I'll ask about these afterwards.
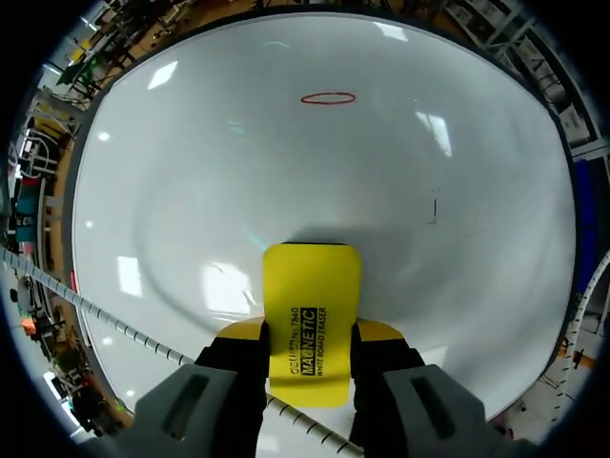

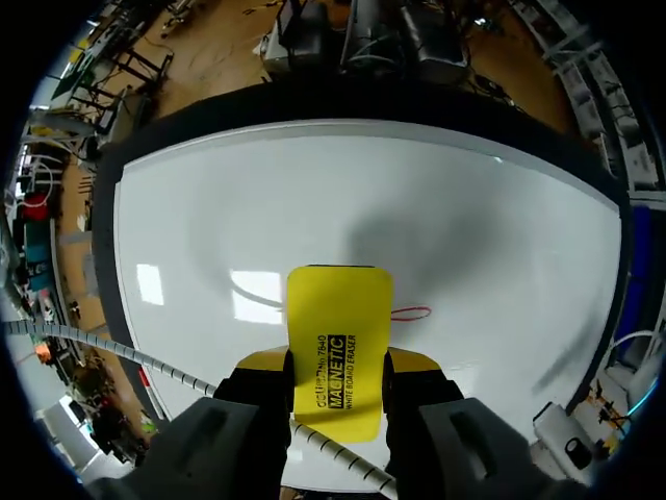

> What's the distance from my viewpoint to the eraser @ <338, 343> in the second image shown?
approx. 9.0 cm
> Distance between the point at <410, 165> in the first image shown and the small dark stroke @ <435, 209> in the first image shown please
approx. 3.5 cm
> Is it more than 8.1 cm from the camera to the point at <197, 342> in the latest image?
yes
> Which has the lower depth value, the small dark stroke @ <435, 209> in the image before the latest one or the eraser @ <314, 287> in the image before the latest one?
the eraser
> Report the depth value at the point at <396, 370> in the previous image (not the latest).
approx. 5.3 cm
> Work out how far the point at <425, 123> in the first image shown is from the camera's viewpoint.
approx. 12.0 cm
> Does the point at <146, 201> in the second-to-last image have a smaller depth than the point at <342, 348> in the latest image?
no
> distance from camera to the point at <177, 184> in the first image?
approx. 12.7 cm
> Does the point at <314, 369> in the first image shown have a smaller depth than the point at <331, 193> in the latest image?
yes
